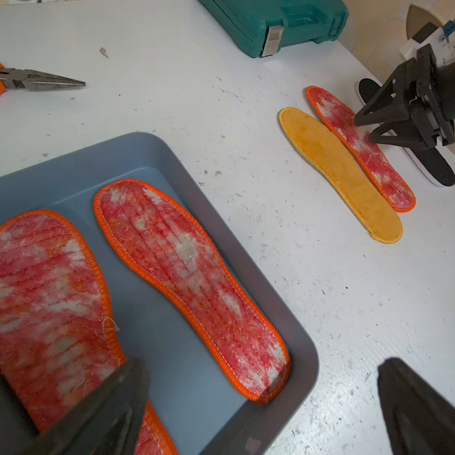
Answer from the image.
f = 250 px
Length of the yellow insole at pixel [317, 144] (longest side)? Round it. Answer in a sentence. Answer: In the real world, the longest dimension of the yellow insole at pixel [317, 144] is about 24 centimetres.
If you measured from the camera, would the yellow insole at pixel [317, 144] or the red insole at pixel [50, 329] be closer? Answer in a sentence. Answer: Of the yellow insole at pixel [317, 144] and the red insole at pixel [50, 329], the lower depth value goes to the red insole.
